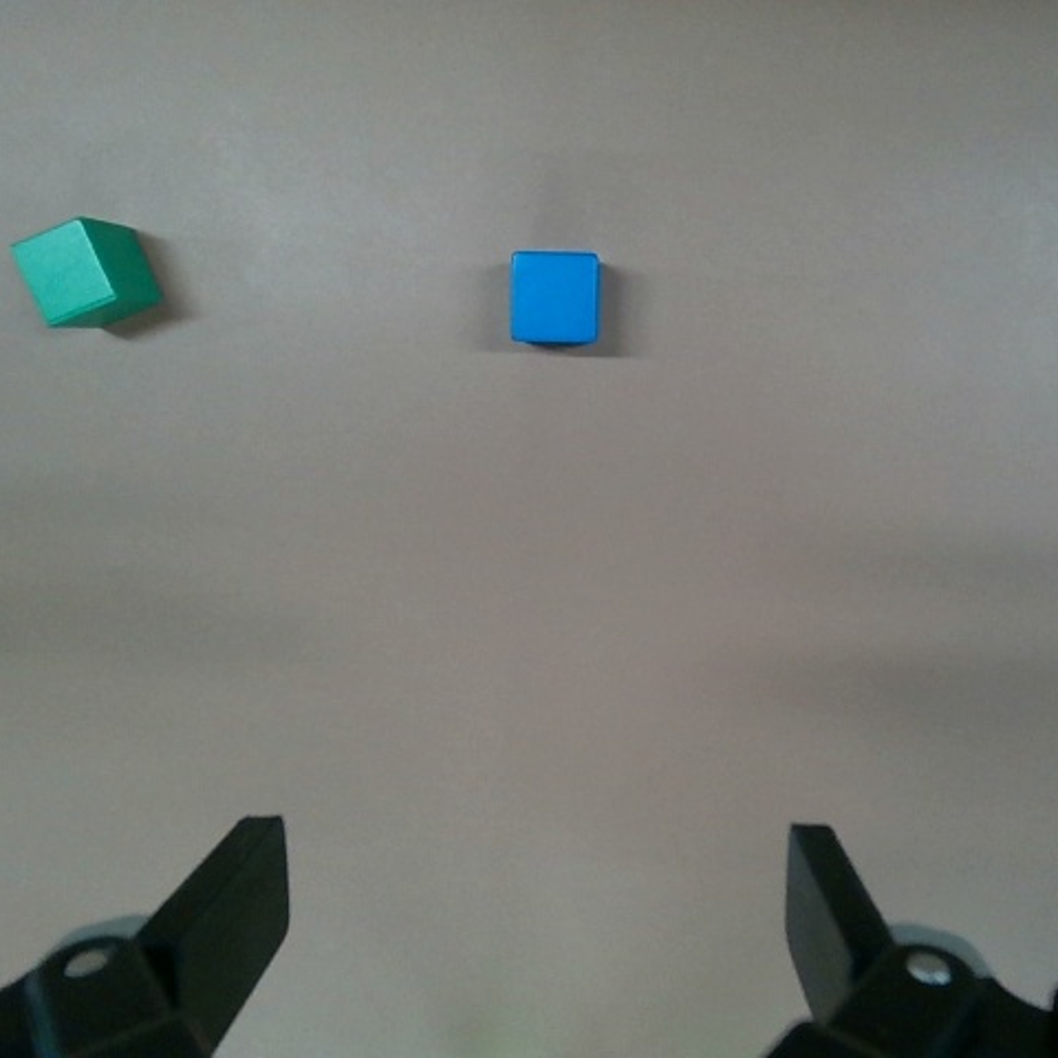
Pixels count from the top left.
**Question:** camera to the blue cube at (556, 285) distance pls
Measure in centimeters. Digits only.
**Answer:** 47.7

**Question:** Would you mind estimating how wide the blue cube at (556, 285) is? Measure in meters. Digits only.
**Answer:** 0.048

